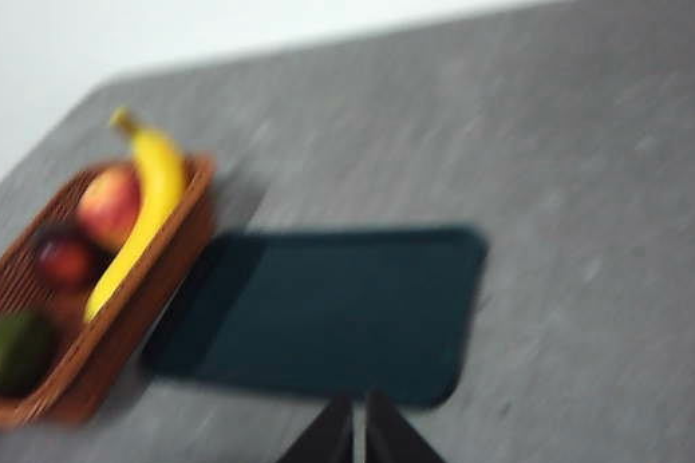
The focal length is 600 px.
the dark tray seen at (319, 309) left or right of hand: Left.
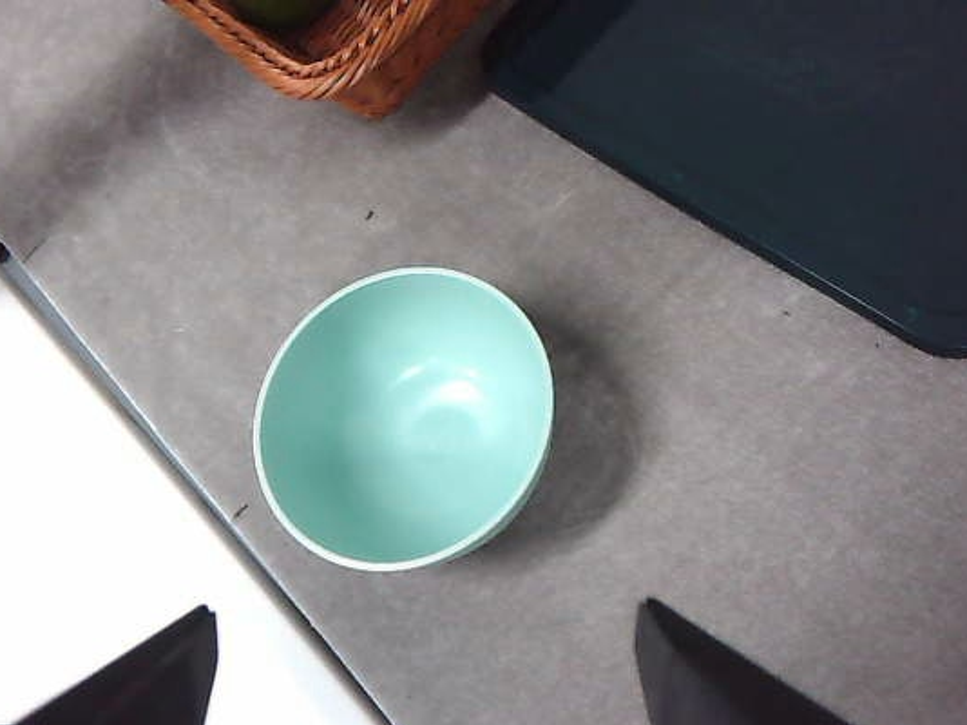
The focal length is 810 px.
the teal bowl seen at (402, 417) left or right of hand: Left.
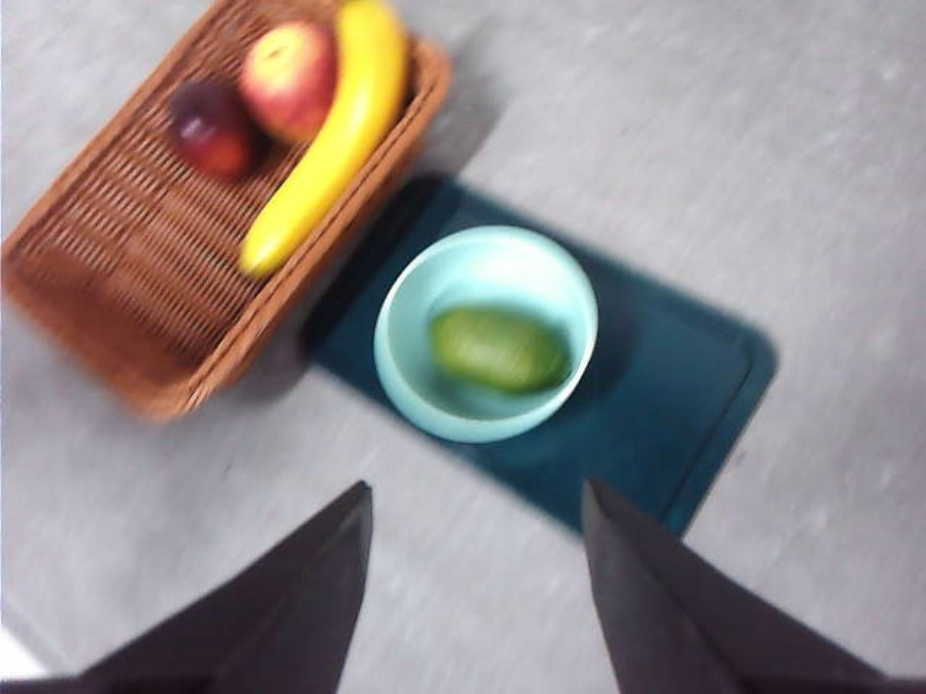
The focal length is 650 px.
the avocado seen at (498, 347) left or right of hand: Right.
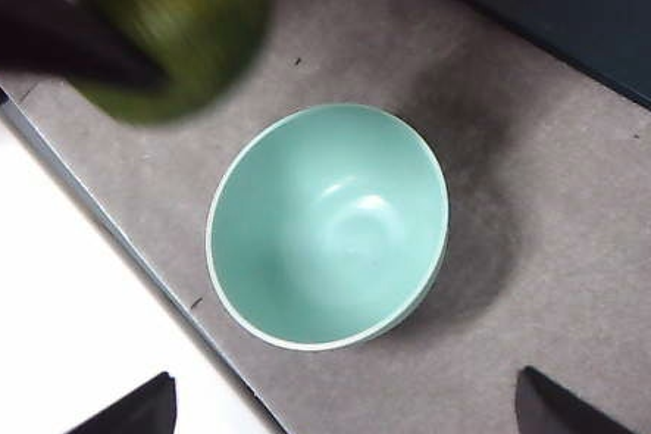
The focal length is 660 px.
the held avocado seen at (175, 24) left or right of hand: Left.
